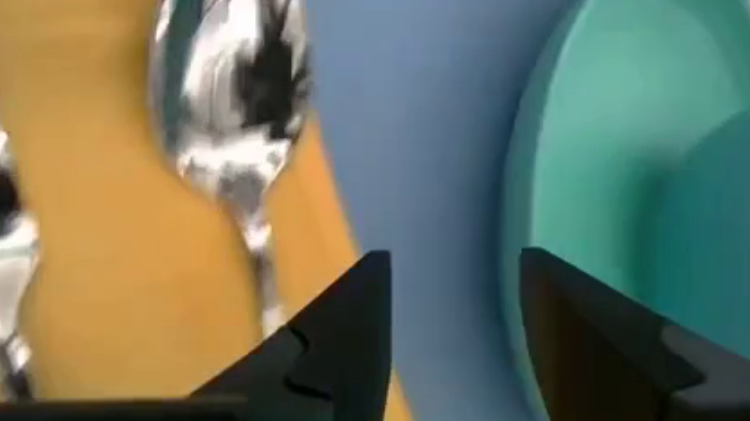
Operator: Are the fingers to the right of the yellow napkin located at (89, 286)? Answer yes or no.
Robot: Yes.
Operator: Considering only vertical motion in the image, which direction moves the gripper toward the yellow napkin located at (89, 286)?
Robot: Down.
